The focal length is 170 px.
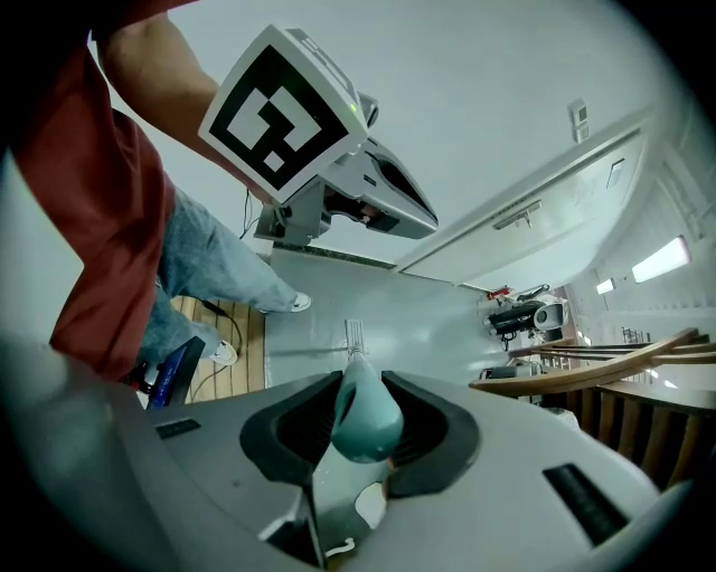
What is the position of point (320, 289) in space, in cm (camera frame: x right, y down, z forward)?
(-30.6, 4.3, 125.8)

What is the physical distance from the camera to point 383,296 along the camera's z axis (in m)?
1.559

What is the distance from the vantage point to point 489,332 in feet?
8.481

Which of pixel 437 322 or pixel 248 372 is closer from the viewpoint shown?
pixel 248 372

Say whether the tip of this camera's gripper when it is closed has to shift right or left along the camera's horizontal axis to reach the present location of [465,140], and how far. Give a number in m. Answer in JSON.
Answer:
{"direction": "right", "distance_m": 0.496}

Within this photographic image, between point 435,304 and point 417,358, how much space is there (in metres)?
0.739

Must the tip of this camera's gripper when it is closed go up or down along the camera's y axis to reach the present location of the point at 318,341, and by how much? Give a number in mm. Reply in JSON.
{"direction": "down", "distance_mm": 339}

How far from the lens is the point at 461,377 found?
176.5 cm

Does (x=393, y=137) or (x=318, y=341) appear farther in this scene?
(x=318, y=341)

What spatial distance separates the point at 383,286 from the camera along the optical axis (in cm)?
160.5

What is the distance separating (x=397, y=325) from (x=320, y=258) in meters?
0.912

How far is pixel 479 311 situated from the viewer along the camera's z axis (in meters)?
2.609

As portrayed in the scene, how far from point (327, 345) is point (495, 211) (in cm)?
155.4

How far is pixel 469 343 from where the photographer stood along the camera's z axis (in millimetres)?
2092

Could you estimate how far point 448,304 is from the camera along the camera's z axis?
6.904 ft

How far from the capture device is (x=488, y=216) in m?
1.046

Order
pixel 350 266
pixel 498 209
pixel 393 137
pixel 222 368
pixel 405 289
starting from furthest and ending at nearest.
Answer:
pixel 405 289
pixel 350 266
pixel 498 209
pixel 222 368
pixel 393 137

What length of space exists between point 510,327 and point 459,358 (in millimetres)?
1736

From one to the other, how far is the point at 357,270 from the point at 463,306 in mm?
1851

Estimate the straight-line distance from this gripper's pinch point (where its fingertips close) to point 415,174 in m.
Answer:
0.953

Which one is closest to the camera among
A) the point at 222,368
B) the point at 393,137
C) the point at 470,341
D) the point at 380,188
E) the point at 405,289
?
the point at 380,188

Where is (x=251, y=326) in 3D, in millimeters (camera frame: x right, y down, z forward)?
(-752, 292, 1025)

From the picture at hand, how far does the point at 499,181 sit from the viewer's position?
30.62 inches

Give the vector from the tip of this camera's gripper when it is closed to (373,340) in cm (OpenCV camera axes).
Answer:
(10.6, 40.2, 122.8)

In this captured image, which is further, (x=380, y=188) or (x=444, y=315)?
(x=444, y=315)

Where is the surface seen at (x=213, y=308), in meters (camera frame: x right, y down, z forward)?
(-0.987, 0.165, 0.915)

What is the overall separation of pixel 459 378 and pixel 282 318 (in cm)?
206.3
